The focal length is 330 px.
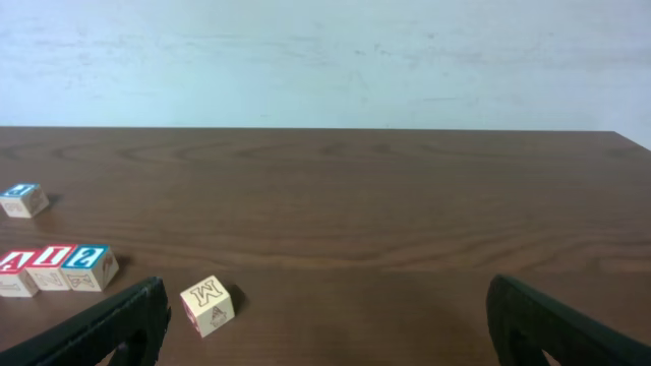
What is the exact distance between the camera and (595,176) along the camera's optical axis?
48.6cm

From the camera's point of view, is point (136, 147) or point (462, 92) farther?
point (462, 92)

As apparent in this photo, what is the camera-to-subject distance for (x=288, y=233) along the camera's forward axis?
1.217 feet

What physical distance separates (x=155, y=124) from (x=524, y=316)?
0.684m

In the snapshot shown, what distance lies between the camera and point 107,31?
55.1 centimetres

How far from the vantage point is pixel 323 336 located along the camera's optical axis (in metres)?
0.266

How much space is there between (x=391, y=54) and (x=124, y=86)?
482mm

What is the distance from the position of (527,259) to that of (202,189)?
39.3 cm

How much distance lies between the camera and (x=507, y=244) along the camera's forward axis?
36.0 cm

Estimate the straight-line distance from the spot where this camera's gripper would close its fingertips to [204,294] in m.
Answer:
0.200

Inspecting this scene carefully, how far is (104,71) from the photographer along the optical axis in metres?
0.582

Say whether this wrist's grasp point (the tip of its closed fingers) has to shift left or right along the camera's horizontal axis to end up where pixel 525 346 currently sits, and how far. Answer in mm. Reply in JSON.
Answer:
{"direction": "right", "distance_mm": 48}

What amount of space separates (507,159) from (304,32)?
39.3cm

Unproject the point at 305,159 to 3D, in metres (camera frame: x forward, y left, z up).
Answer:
(0.517, 0.026, 0.035)

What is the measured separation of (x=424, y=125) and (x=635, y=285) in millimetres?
393

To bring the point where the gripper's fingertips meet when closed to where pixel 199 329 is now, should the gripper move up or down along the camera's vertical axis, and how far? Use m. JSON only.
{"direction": "down", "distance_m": 0.082}

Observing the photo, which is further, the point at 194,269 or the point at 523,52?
the point at 523,52

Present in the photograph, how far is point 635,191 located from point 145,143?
2.428 feet

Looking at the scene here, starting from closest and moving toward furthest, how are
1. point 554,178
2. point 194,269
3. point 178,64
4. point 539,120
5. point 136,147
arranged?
point 194,269, point 554,178, point 136,147, point 178,64, point 539,120

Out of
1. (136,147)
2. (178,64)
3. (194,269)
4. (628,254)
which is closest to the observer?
(194,269)

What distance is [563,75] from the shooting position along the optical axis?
588 millimetres

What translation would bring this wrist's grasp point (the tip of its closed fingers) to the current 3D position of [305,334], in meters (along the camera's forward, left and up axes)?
(0.172, 0.013, -0.090)

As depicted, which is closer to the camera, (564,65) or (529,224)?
(529,224)

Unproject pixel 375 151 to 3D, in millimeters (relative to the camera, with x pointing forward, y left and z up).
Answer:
(541, -87, 49)

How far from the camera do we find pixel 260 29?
0.552 meters

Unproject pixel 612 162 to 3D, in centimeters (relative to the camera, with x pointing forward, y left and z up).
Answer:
(52.3, -46.5, 3.1)

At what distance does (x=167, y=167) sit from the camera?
1.601ft
